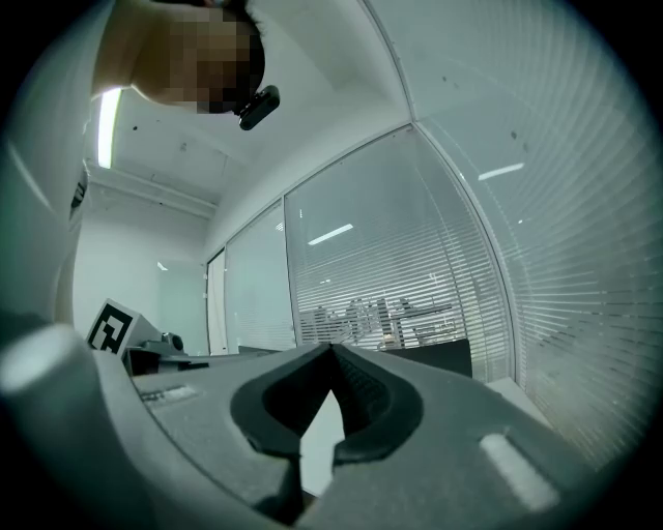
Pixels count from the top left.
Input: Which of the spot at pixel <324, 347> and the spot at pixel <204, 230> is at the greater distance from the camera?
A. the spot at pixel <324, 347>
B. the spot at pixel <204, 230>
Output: B
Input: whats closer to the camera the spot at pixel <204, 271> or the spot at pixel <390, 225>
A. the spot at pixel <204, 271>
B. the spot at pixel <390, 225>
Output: B
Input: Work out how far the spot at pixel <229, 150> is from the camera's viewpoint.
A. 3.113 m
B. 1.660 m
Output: B
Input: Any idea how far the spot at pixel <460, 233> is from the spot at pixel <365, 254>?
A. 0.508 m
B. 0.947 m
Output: A
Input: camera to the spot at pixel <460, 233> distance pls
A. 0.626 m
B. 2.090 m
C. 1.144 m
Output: A
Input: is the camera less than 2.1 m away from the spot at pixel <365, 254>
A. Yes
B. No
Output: A
